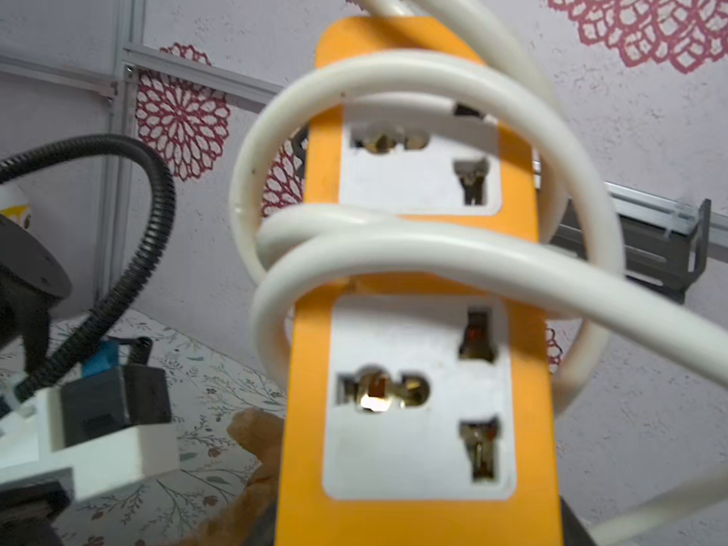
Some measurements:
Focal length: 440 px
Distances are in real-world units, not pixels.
Euclidean the spot at pixel (153, 94)–the spot at pixel (210, 38) ... 151 millimetres
the spot at pixel (178, 38) camera distance ... 780 millimetres
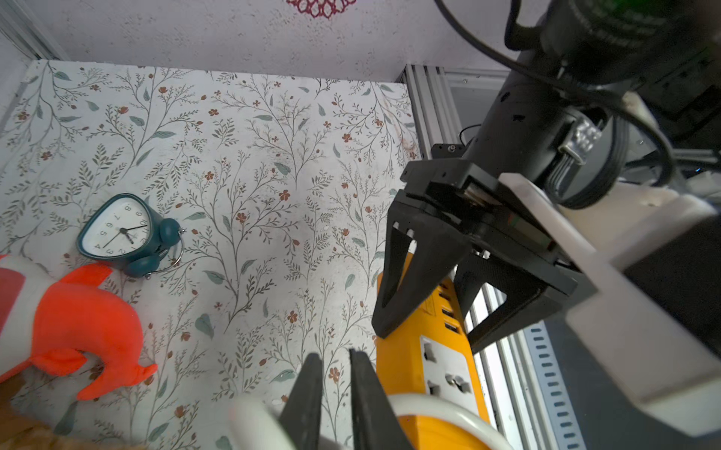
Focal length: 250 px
Euclidean the spot at pixel (328, 246)–the spot at pixel (446, 219) ... 265 millimetres
the spot at pixel (604, 273) camera distance ... 78 millimetres
